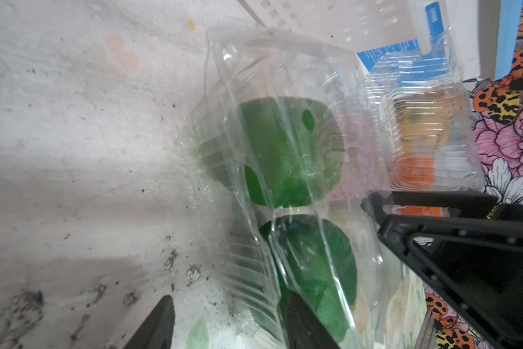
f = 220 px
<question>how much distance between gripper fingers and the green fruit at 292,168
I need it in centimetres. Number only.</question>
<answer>7</answer>
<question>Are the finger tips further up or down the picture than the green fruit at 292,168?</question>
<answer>down</answer>
